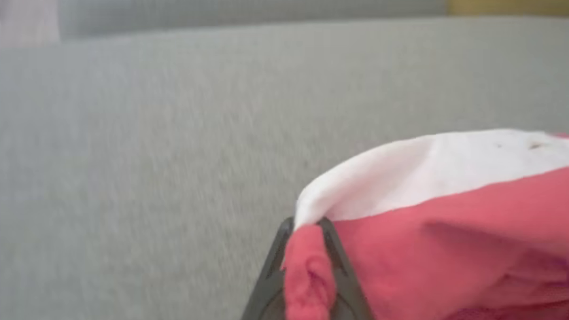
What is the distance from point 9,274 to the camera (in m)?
0.125

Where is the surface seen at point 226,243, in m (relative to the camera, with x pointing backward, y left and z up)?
(-0.140, 0.024, -0.036)

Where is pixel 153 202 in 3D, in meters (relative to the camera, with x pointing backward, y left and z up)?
(-0.150, 0.058, -0.019)

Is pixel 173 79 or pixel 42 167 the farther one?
pixel 173 79

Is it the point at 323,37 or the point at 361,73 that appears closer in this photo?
the point at 361,73

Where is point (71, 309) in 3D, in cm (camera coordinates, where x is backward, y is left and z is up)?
(-11.9, 7.8, -5.5)

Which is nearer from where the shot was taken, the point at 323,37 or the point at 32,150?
the point at 32,150

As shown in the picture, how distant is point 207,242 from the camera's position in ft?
0.457

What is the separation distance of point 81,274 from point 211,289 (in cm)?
5.0

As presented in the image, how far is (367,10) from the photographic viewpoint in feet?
1.614

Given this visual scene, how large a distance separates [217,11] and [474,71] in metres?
0.310

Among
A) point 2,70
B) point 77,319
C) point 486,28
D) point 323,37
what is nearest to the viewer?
point 77,319

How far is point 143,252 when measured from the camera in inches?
5.30

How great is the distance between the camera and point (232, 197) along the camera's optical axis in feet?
0.506

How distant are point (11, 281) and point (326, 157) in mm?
143

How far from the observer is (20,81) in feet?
0.646

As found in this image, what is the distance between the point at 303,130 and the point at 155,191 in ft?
0.269

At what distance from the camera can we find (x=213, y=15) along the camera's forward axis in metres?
0.429

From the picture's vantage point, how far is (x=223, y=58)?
22.5 centimetres

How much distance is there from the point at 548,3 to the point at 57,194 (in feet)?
2.368

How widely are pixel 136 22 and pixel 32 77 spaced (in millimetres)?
237

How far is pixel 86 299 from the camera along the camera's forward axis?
121 millimetres

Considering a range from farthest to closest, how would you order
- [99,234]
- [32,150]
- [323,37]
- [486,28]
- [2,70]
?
[486,28] → [323,37] → [2,70] → [32,150] → [99,234]
